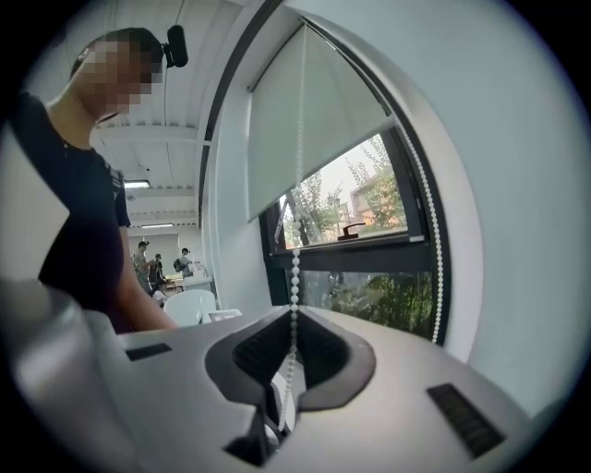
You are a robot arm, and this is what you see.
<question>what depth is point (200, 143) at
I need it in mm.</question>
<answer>Point (200, 143) sits about 1442 mm away.</answer>
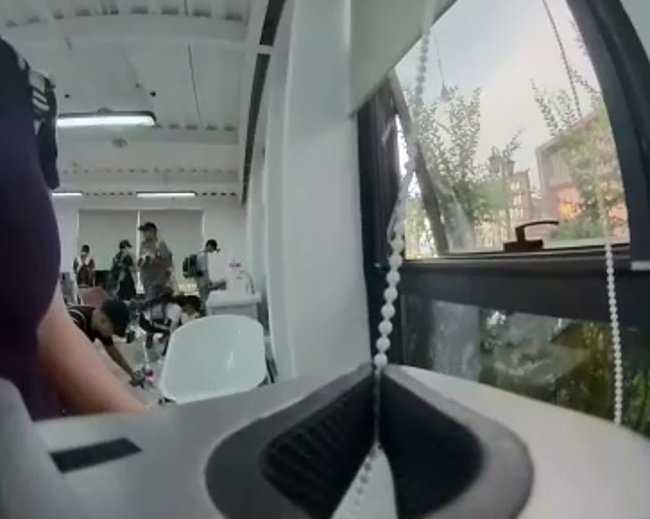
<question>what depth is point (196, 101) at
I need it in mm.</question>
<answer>Point (196, 101) sits about 2545 mm away.</answer>
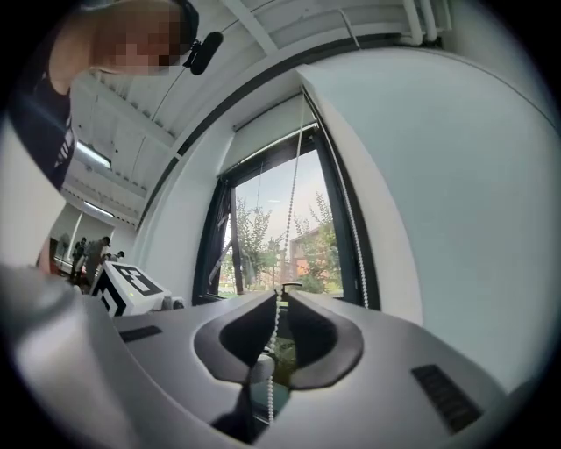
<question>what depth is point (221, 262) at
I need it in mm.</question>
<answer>Point (221, 262) sits about 737 mm away.</answer>
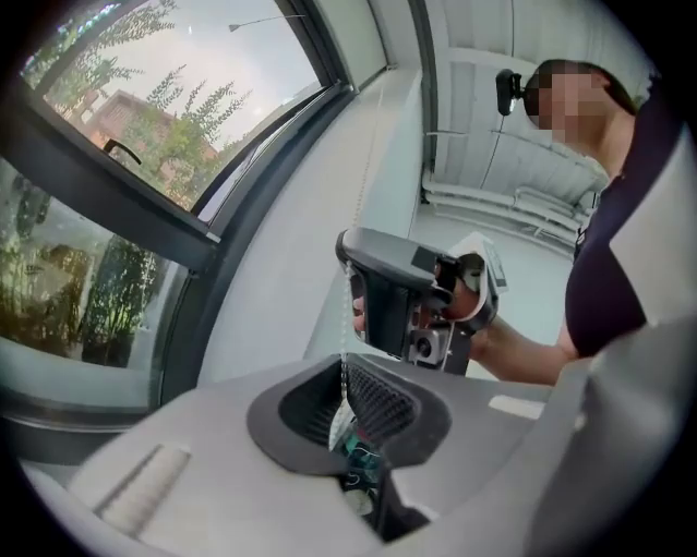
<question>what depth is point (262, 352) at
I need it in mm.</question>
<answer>Point (262, 352) sits about 231 mm away.</answer>
